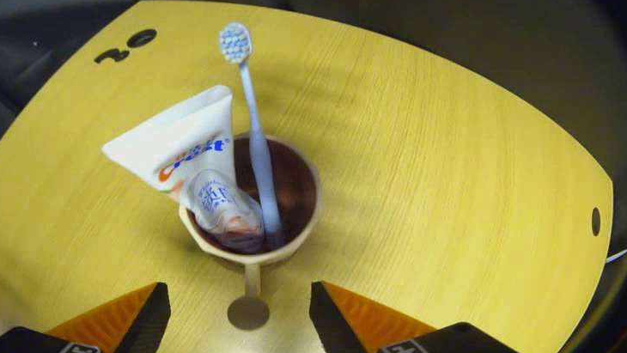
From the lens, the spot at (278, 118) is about 28.6 centimetres away.
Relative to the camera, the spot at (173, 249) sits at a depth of 22.4 centimetres.
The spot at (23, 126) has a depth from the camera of 24.2 centimetres.
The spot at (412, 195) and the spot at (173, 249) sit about 24.0 centimetres from each other.
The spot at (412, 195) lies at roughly 26.9 centimetres from the camera.
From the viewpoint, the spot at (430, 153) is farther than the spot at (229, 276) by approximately 6.7 centimetres.
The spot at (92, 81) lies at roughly 28.9 centimetres from the camera.
